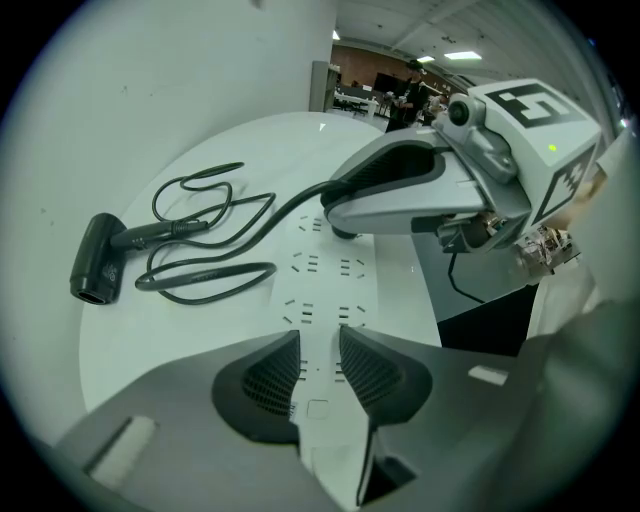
The image puts the power strip at (330, 269) at a depth of 6 inches.
In this image, the depth of pixel (338, 141) is roughly 14 inches.
The distance from the camera to pixel (207, 314) is 5 inches.
